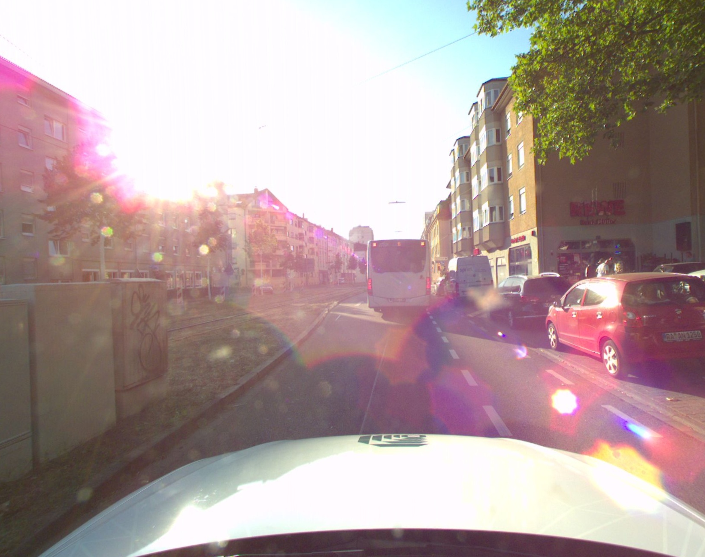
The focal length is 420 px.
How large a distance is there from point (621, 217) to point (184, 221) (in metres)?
41.4

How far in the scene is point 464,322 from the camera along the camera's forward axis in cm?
1383

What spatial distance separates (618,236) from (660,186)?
3294 mm

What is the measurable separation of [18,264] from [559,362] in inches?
1226

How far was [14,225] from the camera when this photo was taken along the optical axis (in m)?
26.9

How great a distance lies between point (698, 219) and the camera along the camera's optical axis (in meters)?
18.8

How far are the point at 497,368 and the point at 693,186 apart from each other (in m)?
19.5

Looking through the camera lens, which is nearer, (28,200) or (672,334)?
(672,334)

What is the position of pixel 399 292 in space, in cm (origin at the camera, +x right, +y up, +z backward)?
(190, -52, -1613)

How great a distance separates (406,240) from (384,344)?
733 centimetres

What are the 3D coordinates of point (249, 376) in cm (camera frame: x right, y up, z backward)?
(-149, -144, -634)

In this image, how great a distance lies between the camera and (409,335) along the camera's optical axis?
36.8 ft

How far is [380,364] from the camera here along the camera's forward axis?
7.54 meters

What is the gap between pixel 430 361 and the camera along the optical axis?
7.64m

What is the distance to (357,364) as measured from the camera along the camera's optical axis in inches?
297

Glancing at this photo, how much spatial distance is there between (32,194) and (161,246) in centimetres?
1442

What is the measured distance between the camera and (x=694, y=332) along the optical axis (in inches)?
208

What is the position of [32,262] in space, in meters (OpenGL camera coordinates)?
(-20.04, 0.98, -28.14)

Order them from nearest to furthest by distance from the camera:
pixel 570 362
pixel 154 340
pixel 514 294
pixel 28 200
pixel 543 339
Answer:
1. pixel 154 340
2. pixel 570 362
3. pixel 543 339
4. pixel 514 294
5. pixel 28 200

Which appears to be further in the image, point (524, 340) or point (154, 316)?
point (524, 340)

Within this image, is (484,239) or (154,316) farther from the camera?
(484,239)

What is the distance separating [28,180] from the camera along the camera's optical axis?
92.2ft

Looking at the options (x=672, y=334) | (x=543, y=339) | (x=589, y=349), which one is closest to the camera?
(x=672, y=334)
